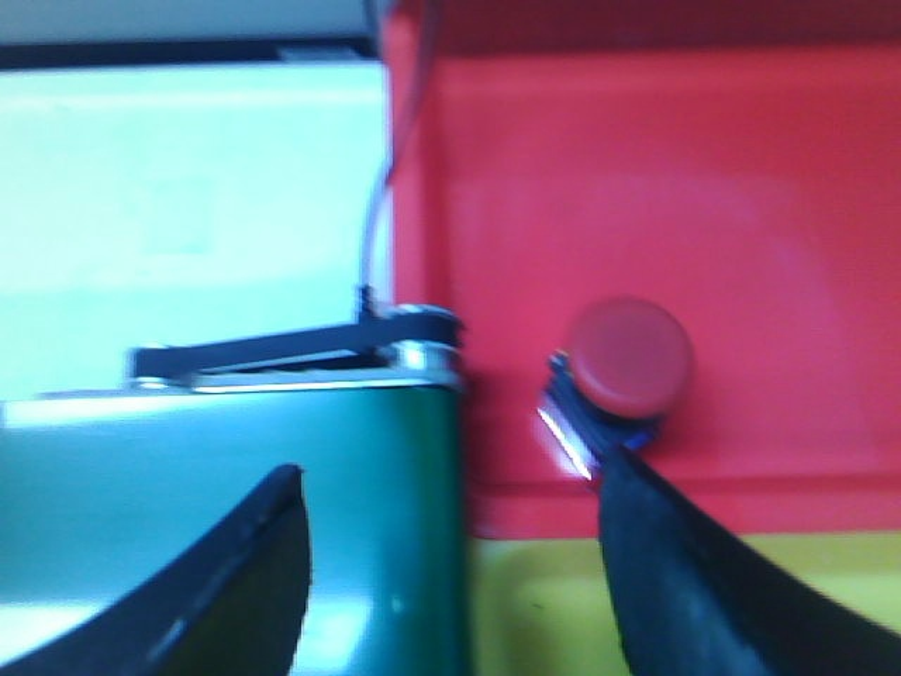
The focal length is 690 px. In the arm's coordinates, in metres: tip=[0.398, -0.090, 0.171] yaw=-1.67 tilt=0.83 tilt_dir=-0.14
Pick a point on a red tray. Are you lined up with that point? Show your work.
Red tray: at (718, 183)
Spot straight below the gripper: (452, 579)
Error right in the image ≈ 0.129 m
Error up in the image ≈ 0.179 m
Image right, in the arm's axes = (cos(yaw), sin(yaw)) = (cos(-1.67), sin(-1.67)) = (-0.099, -0.995)
Image up, in the arm's axes = (-sin(yaw), cos(yaw)) = (0.995, -0.099)
Move = error right × image right + error up × image up = 0.129 × (-0.099, -0.995) + 0.179 × (0.995, -0.099) = (0.165, -0.146) m
New position = tip + move = (0.398, -0.090) + (0.165, -0.146) = (0.563, -0.236) m
Distance to move = √(0.165² + (-0.146)²) = 0.220 m
Lined up (within 0.02 m)? 0.220 ≥ 0.02, so no
